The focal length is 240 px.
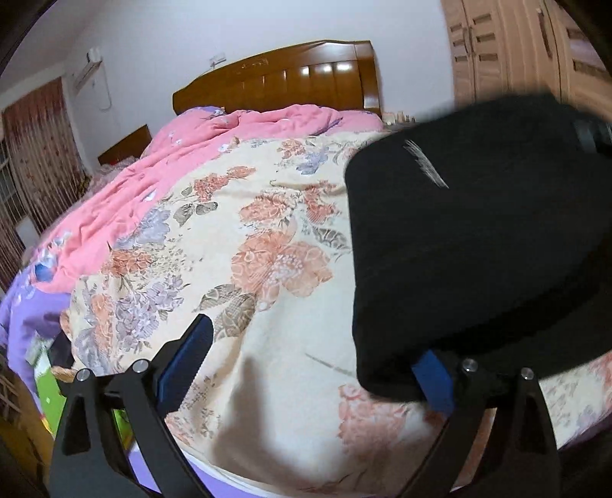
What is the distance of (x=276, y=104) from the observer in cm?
148.4

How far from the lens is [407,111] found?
143.7cm

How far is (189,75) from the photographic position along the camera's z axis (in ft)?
4.977

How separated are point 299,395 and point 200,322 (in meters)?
0.069

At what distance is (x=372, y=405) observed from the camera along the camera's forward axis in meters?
0.104

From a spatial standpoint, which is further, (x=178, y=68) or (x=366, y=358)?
(x=178, y=68)

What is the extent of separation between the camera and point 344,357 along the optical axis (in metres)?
0.130

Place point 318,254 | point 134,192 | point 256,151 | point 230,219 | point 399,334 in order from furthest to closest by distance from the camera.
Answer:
point 134,192
point 256,151
point 230,219
point 318,254
point 399,334

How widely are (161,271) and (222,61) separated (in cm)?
210.5

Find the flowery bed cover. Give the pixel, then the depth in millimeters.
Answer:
[237, 245], 230 millimeters

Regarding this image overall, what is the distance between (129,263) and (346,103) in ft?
5.355

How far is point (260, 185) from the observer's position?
34.0cm

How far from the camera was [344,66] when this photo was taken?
4.046 feet

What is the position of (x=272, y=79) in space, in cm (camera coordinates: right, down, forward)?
(-24.7, -126.9, 139.3)

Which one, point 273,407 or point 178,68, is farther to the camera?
point 178,68

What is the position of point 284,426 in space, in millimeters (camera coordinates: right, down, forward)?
(-12, 97, 104)

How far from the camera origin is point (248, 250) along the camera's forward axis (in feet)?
0.725

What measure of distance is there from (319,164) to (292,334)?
0.293 metres
